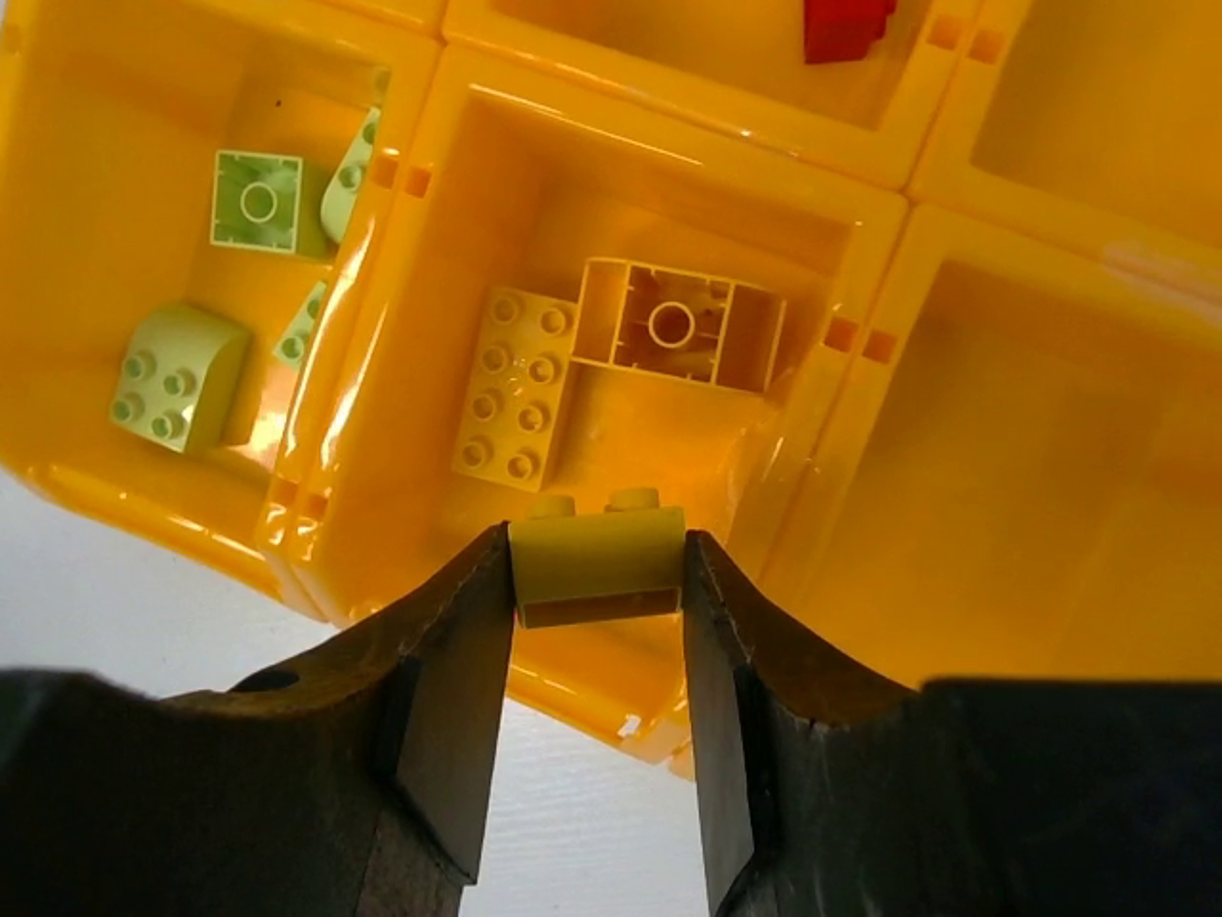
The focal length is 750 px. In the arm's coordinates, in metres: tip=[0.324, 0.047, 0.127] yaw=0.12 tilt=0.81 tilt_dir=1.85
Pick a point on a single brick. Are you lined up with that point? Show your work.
Single brick: pixel (596, 558)
Where the gripper would land if lowered vertically: (599, 547)
Offset right in the image ~ 0.000 m
Offset up in the image ~ -0.001 m
Image right, in the arm's axes = (cos(yaw), sin(yaw)) = (cos(0.12), sin(0.12)) = (0.993, 0.120)
Image up, in the arm's axes = (-sin(yaw), cos(yaw)) = (-0.120, 0.993)
Move = offset right * image right + offset up * image up = 0.000 * (0.993, 0.120) + (-0.001) * (-0.120, 0.993) = (0.000, -0.001) m
Goal = tip + move = (0.324, 0.047) + (0.000, -0.001) = (0.324, 0.046) m
Distance to move = sqrt(0.000**2 + (-0.001)**2) = 0.001 m
Lined up (within 0.02 m)? 0.001 < 0.02, so yes
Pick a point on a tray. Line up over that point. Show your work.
Tray: pixel (898, 251)
Where the gripper would land if lowered vertically: (599, 547)
Offset right in the image ~ 0.062 m
Offset up in the image ~ 0.063 m
Image right, in the arm's axes = (cos(yaw), sin(yaw)) = (cos(0.12), sin(0.12)) = (0.993, 0.120)
Image up, in the arm's axes = (-sin(yaw), cos(yaw)) = (-0.120, 0.993)
Move = offset right * image right + offset up * image up = 0.062 * (0.993, 0.120) + 0.063 * (-0.120, 0.993) = (0.054, 0.070) m
Goal = tip + move = (0.324, 0.047) + (0.054, 0.070) = (0.378, 0.117) m
Distance to move = sqrt(0.054**2 + 0.070**2) = 0.088 m
Lined up before moving (within 0.02 m)? 0.088 >= 0.02, so no
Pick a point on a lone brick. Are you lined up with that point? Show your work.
Lone brick: pixel (846, 29)
Where the gripper would land if lowered vertically: (599, 547)
Offset right in the image ~ 0.054 m
Offset up in the image ~ 0.133 m
Image right, in the arm's axes = (cos(yaw), sin(yaw)) = (cos(0.12), sin(0.12)) = (0.993, 0.120)
Image up, in the arm's axes = (-sin(yaw), cos(yaw)) = (-0.120, 0.993)
Move = offset right * image right + offset up * image up = 0.054 * (0.993, 0.120) + 0.133 * (-0.120, 0.993) = (0.038, 0.139) m
Goal = tip + move = (0.324, 0.047) + (0.038, 0.139) = (0.362, 0.186) m
Distance to move = sqrt(0.038**2 + 0.139**2) = 0.144 m
Lined up (within 0.02 m)? 0.144 >= 0.02, so no
